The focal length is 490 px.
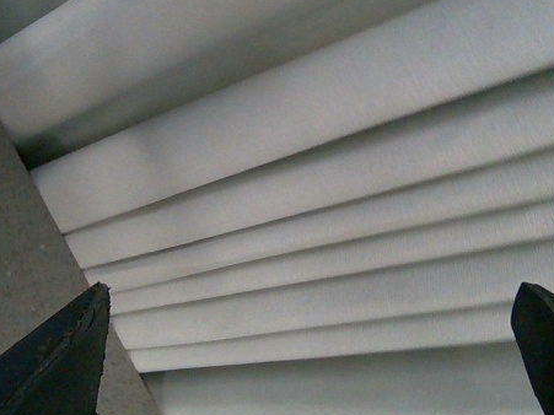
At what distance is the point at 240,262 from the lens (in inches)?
13.91

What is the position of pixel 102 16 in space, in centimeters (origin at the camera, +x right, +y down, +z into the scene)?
(-11.6, -12.7, 31.7)

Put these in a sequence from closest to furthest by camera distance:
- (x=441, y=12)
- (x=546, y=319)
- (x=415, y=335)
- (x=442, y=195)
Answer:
(x=546, y=319)
(x=441, y=12)
(x=442, y=195)
(x=415, y=335)

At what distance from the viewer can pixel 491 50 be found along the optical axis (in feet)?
0.763

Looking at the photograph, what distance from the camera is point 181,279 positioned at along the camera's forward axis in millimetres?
391

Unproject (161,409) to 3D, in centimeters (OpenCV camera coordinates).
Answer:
(-11.4, 19.9, 48.5)

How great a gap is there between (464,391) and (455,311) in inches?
3.15

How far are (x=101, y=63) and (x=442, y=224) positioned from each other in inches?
9.95

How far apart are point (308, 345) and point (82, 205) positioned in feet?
0.701

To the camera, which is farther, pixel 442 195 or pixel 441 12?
pixel 442 195

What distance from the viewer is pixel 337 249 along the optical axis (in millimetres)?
319

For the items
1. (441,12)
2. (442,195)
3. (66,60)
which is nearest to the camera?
(441,12)

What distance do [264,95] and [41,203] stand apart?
0.236 m

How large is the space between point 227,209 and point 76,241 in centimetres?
16.8

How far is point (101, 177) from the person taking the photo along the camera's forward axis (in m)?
0.381

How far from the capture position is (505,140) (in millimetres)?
247

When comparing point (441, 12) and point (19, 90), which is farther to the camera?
point (19, 90)

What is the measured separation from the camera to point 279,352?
377 millimetres

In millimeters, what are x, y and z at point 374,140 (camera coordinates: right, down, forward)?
(55, -38, 279)

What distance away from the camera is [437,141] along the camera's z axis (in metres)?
0.261

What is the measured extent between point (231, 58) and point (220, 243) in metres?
0.131

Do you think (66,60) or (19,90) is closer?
(66,60)

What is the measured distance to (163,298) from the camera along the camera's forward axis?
409 millimetres
